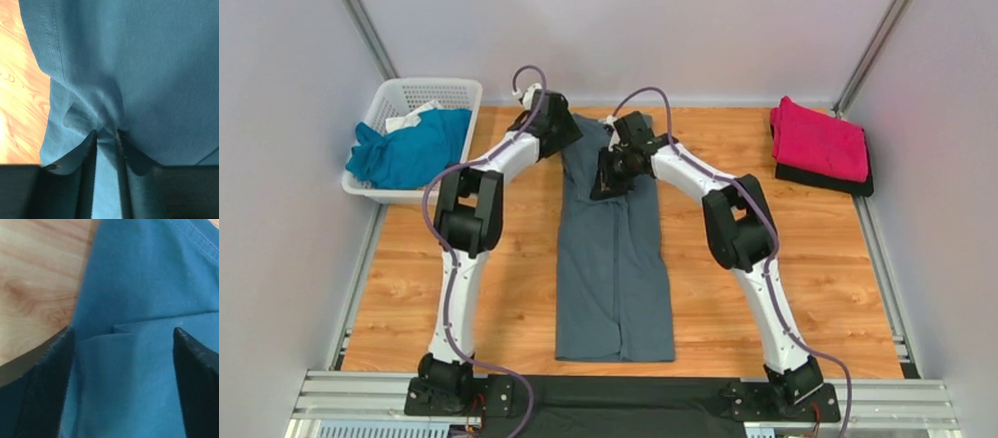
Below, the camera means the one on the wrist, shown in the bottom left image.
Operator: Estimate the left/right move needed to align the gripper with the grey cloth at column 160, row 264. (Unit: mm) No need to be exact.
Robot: 23 right
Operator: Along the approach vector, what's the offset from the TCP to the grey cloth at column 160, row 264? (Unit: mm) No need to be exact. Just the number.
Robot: 43
